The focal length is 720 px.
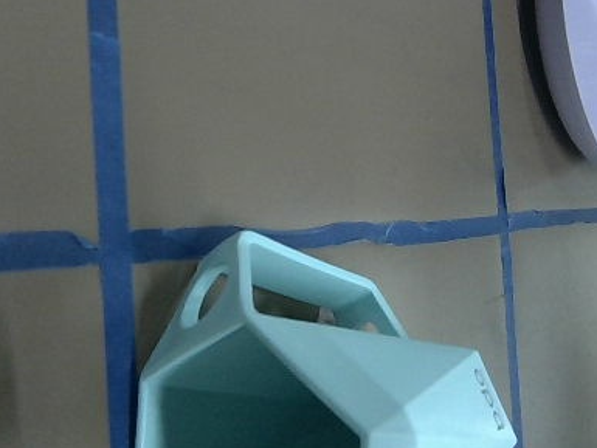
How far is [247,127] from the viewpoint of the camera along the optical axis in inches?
9.68

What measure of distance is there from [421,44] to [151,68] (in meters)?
0.159

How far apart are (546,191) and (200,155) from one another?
10.67 inches

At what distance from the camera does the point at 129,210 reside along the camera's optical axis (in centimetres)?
20.8

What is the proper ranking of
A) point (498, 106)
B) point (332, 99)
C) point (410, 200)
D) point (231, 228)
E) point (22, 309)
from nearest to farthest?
1. point (22, 309)
2. point (231, 228)
3. point (332, 99)
4. point (410, 200)
5. point (498, 106)

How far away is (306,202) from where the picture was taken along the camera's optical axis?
0.267 meters

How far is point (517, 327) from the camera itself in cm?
39.2

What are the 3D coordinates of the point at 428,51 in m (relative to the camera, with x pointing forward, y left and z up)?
(0.339, -0.062, 0.081)

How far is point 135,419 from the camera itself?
206mm

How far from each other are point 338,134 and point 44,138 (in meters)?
0.126

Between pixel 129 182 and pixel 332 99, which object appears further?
pixel 332 99

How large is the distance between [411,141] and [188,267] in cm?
14.1

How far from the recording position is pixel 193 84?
0.752 feet

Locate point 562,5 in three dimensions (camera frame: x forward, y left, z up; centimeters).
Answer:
(39.4, -14.5, 12.1)

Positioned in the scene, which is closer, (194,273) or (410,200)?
(194,273)

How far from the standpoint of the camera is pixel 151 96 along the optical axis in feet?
0.710

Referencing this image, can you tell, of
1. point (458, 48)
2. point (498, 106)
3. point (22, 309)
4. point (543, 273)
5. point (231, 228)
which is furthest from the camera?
point (543, 273)

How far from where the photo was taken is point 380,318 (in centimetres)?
25.4

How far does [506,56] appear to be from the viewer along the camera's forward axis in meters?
0.400

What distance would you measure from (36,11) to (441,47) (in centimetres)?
21.1

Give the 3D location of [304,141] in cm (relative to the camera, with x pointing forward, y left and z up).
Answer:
(26.8, -0.2, 3.1)

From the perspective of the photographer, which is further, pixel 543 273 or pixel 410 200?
pixel 543 273

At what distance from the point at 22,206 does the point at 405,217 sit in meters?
0.176
